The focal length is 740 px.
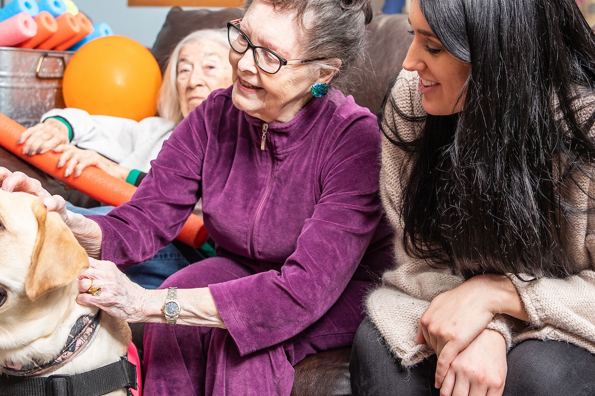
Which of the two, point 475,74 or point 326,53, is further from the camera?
point 326,53

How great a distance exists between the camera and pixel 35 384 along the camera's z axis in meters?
1.13

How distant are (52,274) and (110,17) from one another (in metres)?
4.22

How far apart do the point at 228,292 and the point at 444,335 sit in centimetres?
34

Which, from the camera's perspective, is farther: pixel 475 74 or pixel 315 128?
pixel 315 128

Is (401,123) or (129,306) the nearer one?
(129,306)

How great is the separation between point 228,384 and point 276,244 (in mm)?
258

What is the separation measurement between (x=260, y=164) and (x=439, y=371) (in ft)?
1.63

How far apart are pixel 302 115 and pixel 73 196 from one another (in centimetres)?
90

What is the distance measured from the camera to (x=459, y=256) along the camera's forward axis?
122cm

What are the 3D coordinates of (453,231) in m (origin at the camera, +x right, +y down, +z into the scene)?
(0.25, 0.05, 1.21)

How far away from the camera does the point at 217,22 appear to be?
2.34 m

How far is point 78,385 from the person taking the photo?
1.15 meters

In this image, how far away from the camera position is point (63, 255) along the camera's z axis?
3.47 feet

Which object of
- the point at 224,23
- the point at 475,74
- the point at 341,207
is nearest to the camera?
the point at 475,74

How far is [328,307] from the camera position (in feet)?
4.25

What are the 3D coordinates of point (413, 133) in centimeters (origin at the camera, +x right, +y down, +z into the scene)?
(20, -11, 131)

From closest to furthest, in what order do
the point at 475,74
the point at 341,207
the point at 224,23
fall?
the point at 475,74
the point at 341,207
the point at 224,23

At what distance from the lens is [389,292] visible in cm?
132

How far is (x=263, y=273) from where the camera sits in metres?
1.22

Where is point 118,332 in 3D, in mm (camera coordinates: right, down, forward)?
(-300, 224, 1240)

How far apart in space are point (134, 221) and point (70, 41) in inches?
42.0

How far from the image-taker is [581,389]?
114cm
